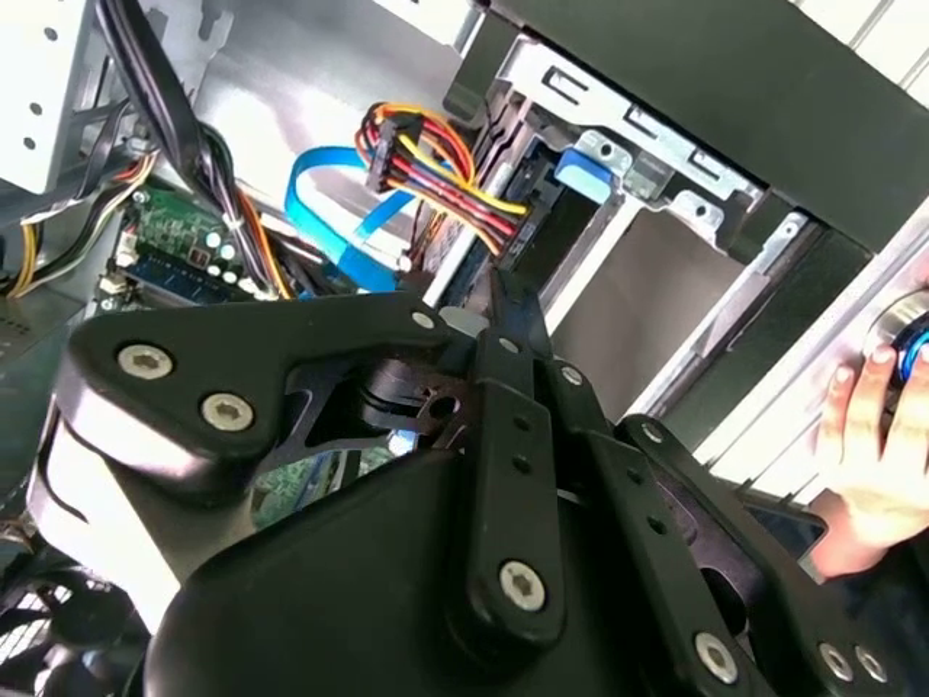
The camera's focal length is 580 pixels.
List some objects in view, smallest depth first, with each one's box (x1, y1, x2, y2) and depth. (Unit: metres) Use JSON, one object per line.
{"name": "blue flat cable", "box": [285, 147, 412, 292], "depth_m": 0.158}
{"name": "blue plastic latch", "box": [554, 150, 613, 205], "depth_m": 0.163}
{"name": "multicolored power cable", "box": [356, 103, 528, 256], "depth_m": 0.168}
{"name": "black cable bundle", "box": [97, 0, 274, 289], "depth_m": 0.214}
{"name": "black cable bundle", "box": [74, 100, 131, 200], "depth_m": 0.234}
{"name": "black cable bundle", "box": [271, 237, 340, 296], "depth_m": 0.277}
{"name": "green circuit board", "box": [134, 187, 242, 276], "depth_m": 0.314}
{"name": "black cable bundle", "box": [33, 184, 126, 283], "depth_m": 0.315}
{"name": "black computer fan", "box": [0, 566, 148, 697], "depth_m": 0.316}
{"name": "green circuit board", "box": [253, 447, 395, 529], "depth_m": 0.406}

